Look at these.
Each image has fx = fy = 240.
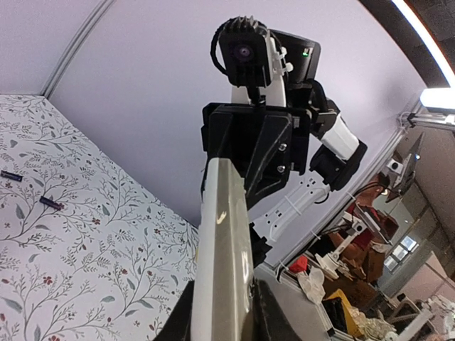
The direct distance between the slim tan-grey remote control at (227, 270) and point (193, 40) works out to 708mm.
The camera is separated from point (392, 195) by 687mm.
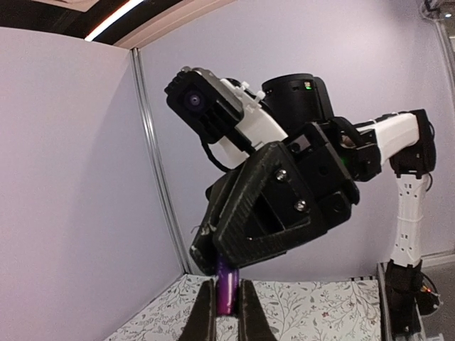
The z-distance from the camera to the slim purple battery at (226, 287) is 87mm.
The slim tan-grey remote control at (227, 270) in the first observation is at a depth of 77mm.
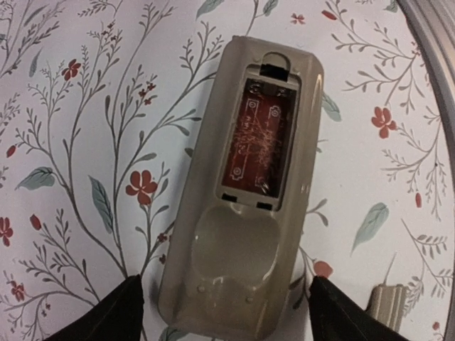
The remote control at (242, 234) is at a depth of 81mm.
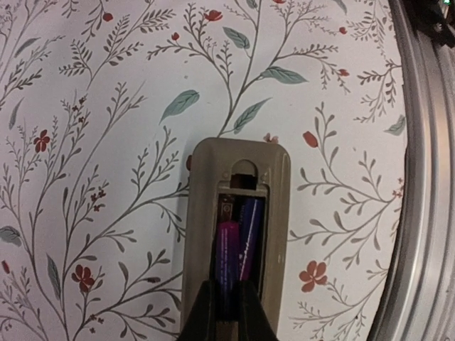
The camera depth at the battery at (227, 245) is 97mm.
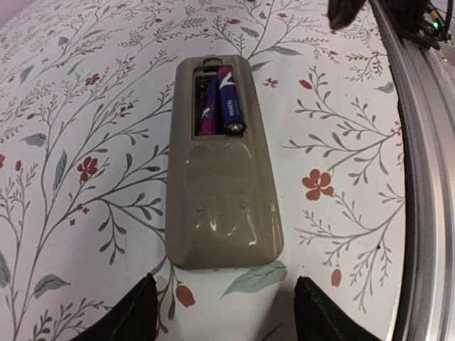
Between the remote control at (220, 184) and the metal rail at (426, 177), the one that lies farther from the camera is the metal rail.
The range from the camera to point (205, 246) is 88mm.
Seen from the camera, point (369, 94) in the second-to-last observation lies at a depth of 147mm.
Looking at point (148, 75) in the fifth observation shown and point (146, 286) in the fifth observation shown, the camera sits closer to point (146, 286) in the fifth observation shown.
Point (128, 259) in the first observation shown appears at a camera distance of 399mm.
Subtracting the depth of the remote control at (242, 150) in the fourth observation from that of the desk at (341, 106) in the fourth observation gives 32mm.
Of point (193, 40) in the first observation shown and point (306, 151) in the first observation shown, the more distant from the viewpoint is point (193, 40) in the first observation shown.
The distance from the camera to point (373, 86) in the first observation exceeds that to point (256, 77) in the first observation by 505mm.
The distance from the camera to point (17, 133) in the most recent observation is 146mm.
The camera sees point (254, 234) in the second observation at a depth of 148mm.
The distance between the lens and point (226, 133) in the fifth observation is 108mm.
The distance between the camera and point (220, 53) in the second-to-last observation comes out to 143mm.
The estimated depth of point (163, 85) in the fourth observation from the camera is 136mm.
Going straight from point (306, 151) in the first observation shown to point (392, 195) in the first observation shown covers 683mm.
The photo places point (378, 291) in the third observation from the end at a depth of 95mm.
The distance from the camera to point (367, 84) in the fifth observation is 166mm.
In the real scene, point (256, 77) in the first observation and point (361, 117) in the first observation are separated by 684mm, point to point.
